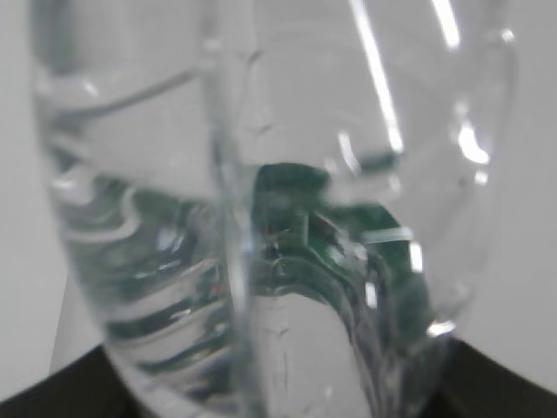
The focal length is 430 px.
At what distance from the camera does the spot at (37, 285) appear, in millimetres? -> 441 millimetres
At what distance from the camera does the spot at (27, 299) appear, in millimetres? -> 423 millimetres
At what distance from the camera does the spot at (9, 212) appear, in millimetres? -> 403 millimetres
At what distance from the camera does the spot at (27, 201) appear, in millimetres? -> 432 millimetres
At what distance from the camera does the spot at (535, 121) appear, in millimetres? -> 325 millimetres
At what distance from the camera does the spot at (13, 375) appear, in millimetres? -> 392 millimetres
